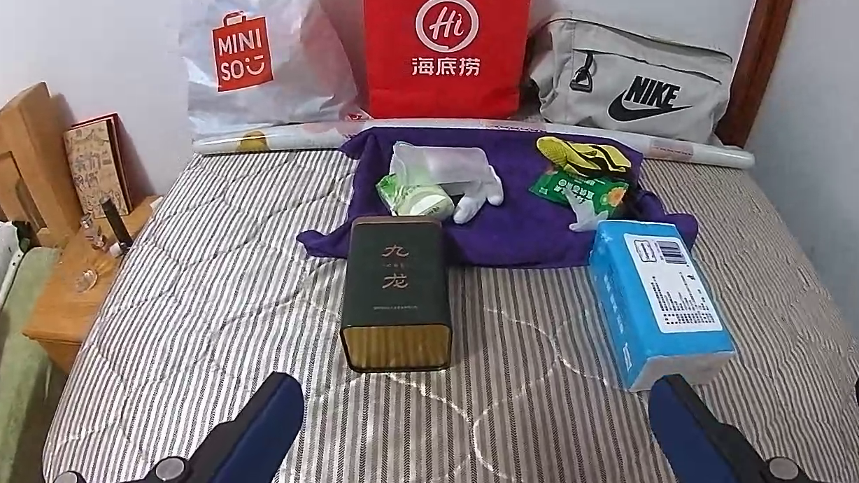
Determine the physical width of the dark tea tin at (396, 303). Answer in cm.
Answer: 7.9 cm.
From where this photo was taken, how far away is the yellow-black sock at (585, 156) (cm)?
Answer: 45.1 cm.
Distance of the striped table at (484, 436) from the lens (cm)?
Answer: 30.1 cm.
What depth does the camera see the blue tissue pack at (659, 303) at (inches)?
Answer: 12.9 in.
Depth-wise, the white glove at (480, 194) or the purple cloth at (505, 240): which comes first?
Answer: The purple cloth.
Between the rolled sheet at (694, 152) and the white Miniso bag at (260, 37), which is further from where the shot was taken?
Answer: The rolled sheet.
